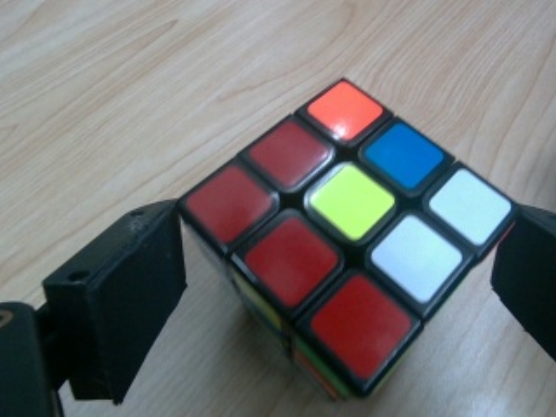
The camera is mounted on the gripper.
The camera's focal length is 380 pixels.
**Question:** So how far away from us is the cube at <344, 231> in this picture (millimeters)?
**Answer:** 79mm

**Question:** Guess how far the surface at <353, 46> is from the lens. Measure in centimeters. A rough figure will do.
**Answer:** 19cm

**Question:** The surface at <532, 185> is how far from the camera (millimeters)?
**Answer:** 146mm

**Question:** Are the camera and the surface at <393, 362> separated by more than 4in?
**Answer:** no

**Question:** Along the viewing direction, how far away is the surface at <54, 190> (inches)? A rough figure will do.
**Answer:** 6in

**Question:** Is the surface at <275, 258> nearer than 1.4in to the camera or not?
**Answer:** no

